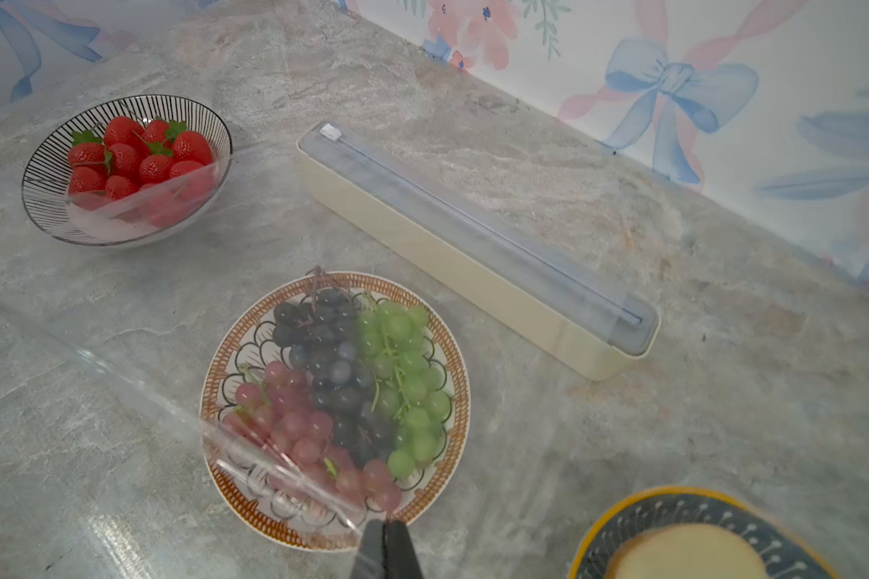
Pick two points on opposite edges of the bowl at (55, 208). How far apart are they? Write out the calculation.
Actual size ≈ 19.6 cm
Opposite edges: (24, 171), (228, 171)
Size in the image = 228 - 24 = 204 px
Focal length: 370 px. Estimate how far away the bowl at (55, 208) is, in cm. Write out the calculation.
Depth = focal length * actual size / size in the image = 370 * 19.6 / 204 = 35.5 cm
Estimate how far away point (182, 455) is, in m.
0.295
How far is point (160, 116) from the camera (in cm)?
42.2
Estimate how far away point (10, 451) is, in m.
0.292
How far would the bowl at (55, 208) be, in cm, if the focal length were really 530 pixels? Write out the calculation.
Depth = focal length * actual size / size in the image = 530 * 19.6 / 204 = 50.9 cm
